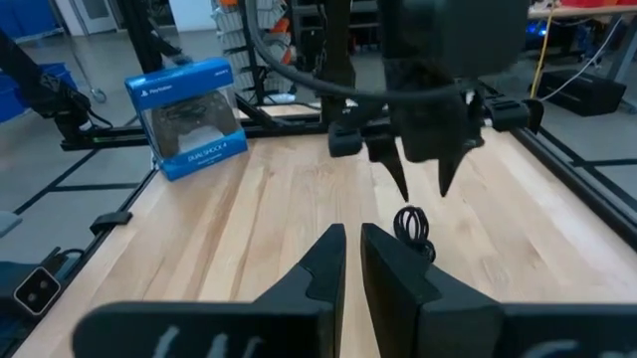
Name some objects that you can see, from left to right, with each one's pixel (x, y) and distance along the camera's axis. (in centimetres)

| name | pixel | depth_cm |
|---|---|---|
| blue game controller box | [188, 113] | 57.5 |
| coiled black cable | [411, 223] | 44.3 |
| black case | [589, 94] | 235.9 |

